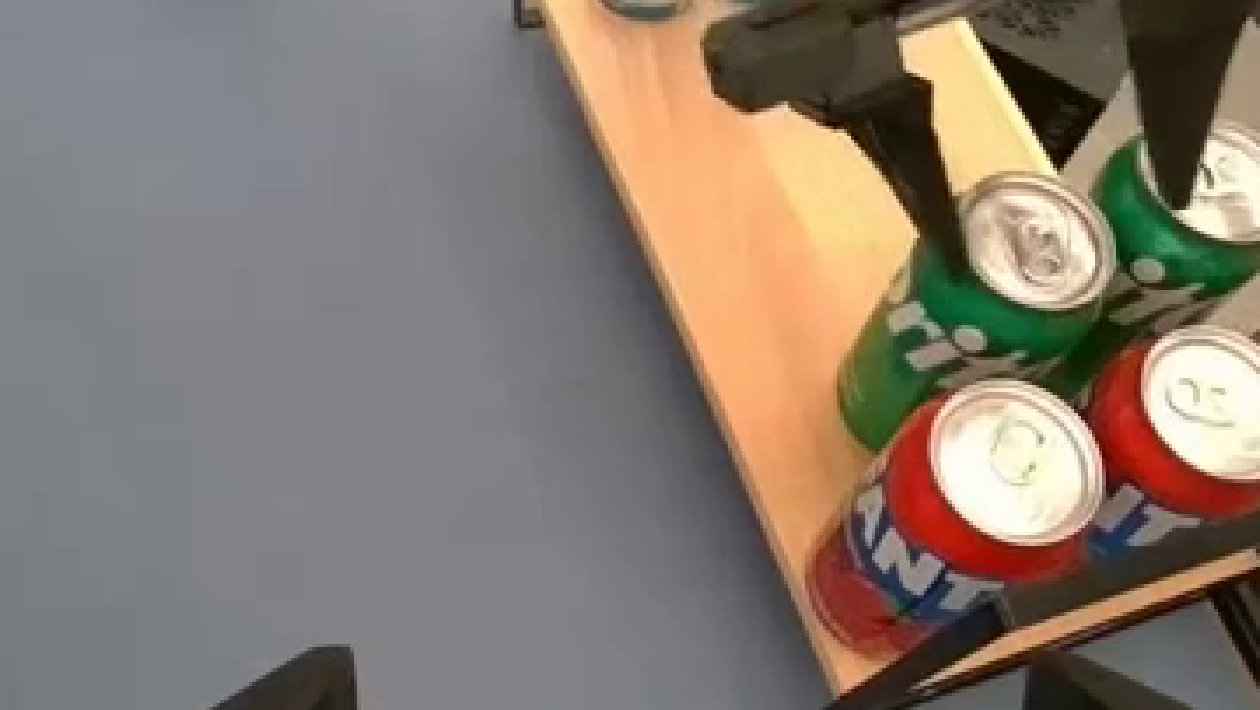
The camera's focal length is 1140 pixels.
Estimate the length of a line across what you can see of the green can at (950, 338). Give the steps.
Physical size ~ 12.7 cm
Opposite edges: (854, 434), (1087, 202)
Size in the image = sqrt((1087 - 854)**2 + (434 - 202)**2) = 329 px
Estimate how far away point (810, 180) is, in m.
0.53
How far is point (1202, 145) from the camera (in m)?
0.35
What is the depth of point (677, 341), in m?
0.54
